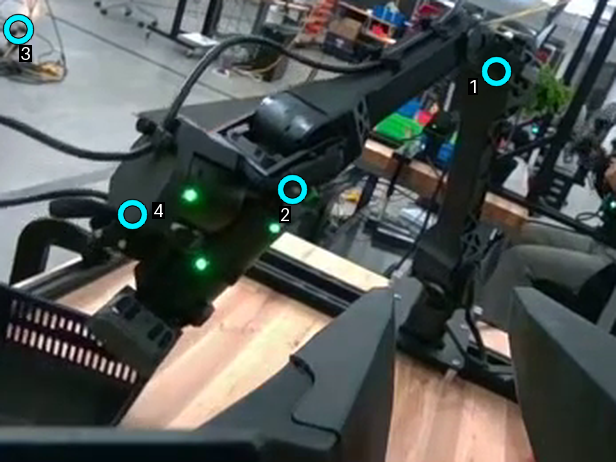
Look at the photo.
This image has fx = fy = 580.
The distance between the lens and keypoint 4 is 414 millimetres.
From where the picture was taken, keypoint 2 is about 407 millimetres away.
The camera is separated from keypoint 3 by 4190 millimetres.
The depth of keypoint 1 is 515 millimetres.
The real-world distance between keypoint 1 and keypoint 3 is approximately 4395 millimetres.
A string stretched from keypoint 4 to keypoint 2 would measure 108 millimetres.
